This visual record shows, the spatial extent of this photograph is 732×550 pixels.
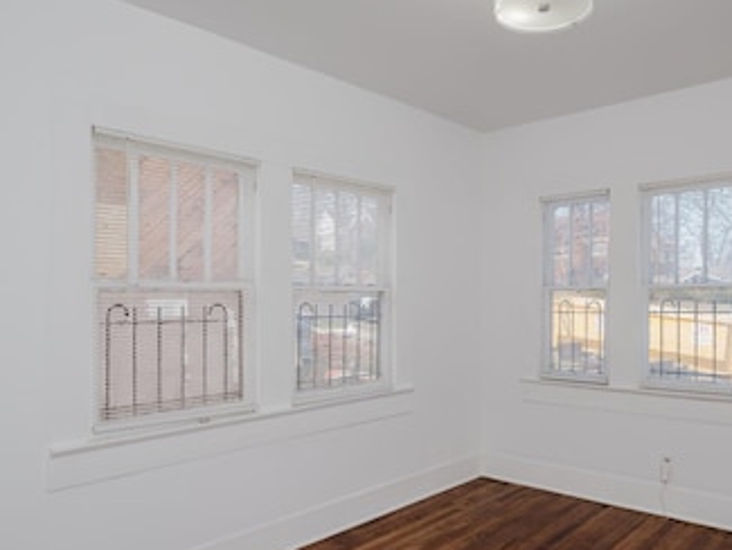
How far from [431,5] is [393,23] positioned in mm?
280

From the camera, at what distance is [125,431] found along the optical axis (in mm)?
3035

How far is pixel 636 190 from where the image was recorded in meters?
3.99

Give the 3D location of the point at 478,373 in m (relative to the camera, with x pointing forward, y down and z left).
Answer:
(4.90, 0.84, -0.98)

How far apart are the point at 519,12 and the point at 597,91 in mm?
1846

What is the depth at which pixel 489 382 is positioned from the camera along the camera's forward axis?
4.86 m

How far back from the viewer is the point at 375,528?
378 centimetres

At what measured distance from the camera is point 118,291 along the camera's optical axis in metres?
3.10

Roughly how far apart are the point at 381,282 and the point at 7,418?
230 centimetres

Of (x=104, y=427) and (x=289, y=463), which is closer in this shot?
(x=104, y=427)

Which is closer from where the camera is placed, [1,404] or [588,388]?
[1,404]

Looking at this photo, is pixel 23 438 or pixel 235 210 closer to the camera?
pixel 23 438

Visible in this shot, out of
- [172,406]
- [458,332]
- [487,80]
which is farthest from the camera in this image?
[458,332]

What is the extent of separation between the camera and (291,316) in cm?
368

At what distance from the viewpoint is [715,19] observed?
281cm

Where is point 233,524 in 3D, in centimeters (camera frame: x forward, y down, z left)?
(333, 137, 69)

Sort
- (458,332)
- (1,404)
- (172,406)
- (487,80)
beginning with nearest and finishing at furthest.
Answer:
1. (1,404)
2. (172,406)
3. (487,80)
4. (458,332)

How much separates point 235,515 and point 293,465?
1.41 feet

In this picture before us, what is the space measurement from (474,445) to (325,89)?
295 centimetres

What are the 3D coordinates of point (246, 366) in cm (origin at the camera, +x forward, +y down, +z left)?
(351, 53, 64)

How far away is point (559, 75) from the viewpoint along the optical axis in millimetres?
3678

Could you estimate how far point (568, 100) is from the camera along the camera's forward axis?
413cm

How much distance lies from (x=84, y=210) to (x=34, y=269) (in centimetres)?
34
